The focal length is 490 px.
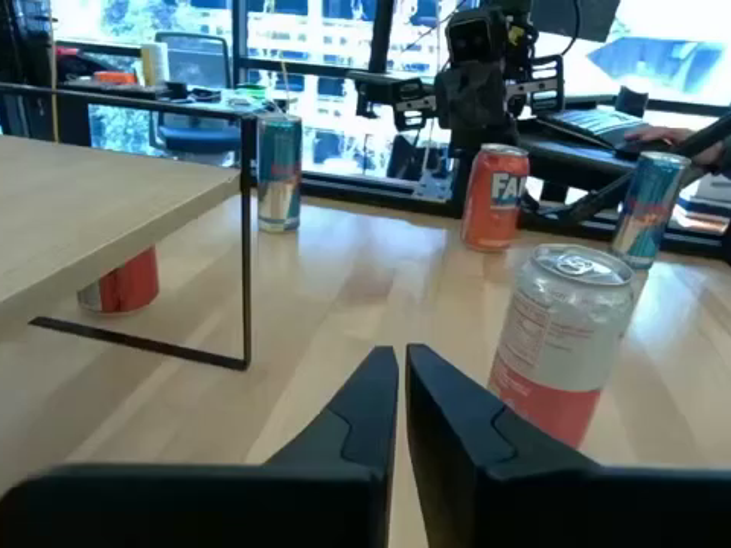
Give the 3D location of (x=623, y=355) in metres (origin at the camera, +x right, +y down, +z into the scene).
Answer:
(0.223, 0.071, 0.432)

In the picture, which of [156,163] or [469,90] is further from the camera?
[469,90]

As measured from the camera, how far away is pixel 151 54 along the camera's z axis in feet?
7.160

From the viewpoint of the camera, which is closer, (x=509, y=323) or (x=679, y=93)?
(x=509, y=323)

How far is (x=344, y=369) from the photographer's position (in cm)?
37.2

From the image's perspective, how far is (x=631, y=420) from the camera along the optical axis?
353 mm

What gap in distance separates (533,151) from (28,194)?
905mm

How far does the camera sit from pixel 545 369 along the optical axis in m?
0.280

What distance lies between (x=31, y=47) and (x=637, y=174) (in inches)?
94.61

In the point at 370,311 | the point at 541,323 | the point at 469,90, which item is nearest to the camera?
the point at 541,323

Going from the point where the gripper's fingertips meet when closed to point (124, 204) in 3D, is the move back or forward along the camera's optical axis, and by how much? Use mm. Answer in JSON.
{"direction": "forward", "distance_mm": 118}

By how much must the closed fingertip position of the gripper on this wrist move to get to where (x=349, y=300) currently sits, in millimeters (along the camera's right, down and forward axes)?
(-22, 5, 362)

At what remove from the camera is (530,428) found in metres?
0.067

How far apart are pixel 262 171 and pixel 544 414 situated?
1.368 feet

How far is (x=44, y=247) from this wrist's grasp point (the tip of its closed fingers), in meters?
0.148

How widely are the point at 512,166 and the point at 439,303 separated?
19.8 centimetres

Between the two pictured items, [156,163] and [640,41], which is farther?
[640,41]

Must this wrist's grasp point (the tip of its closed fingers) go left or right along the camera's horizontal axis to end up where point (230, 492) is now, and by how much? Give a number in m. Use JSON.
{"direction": "left", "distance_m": 0.016}

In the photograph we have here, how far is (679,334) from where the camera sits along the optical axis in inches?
18.80

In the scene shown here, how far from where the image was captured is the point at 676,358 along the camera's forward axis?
0.437m

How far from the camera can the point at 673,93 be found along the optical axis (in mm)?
3177

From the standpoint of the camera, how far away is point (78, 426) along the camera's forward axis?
28.9 centimetres

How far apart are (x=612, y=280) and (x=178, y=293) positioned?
355 mm

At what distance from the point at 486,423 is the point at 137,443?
0.274m

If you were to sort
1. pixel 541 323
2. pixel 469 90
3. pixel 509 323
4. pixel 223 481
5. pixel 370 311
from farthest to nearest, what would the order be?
pixel 469 90
pixel 370 311
pixel 509 323
pixel 541 323
pixel 223 481

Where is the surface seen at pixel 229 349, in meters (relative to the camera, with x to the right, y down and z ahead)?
(-0.106, 0.059, 0.378)

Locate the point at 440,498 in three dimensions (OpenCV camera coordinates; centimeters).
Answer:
(1.2, 3.5, 7.6)
